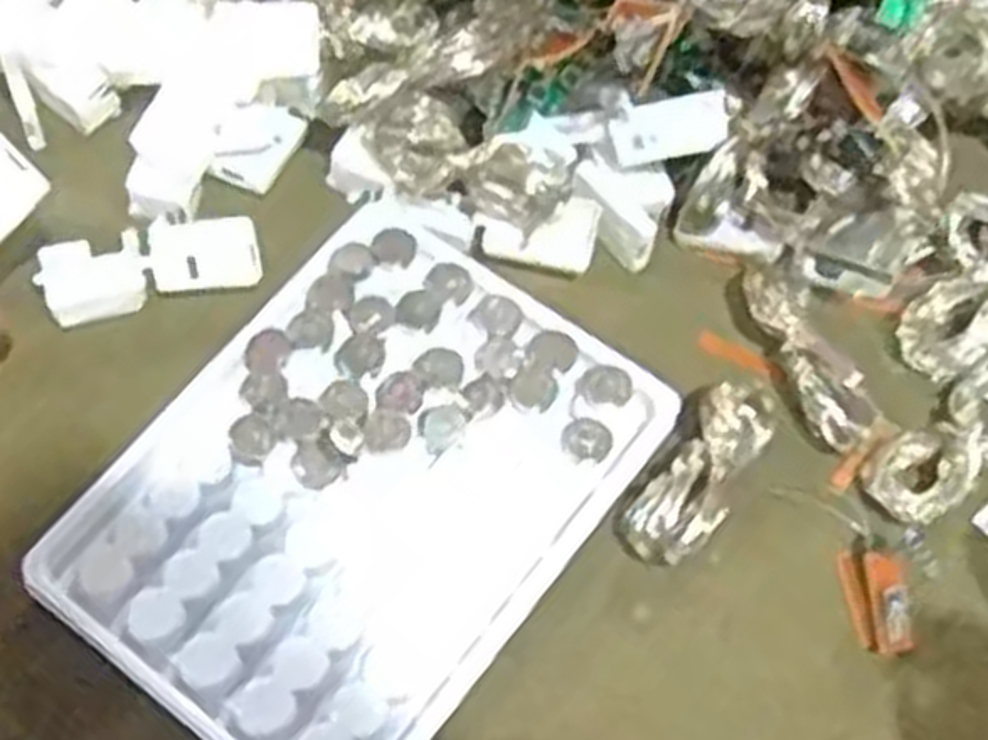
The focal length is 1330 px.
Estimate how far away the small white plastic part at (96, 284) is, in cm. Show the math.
Edge pixels: (35, 284), (146, 261)
Actual size ≈ 2.9 cm
Size in the image = √((146 − 35)² + (284 − 261)²) = 113 px
Depth = focal length × actual size ÷ size in the image = 1330 × 2.9 ÷ 113 = 34.1 cm
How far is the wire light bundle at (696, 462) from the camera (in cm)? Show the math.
Edge pixels: (757, 384), (644, 562)
Actual size ≈ 4.9 cm
Size in the image = √((757 − 644)² + (562 − 384)²) = 211 px
Depth = focal length × actual size ÷ size in the image = 1330 × 4.9 ÷ 211 = 30.9 cm
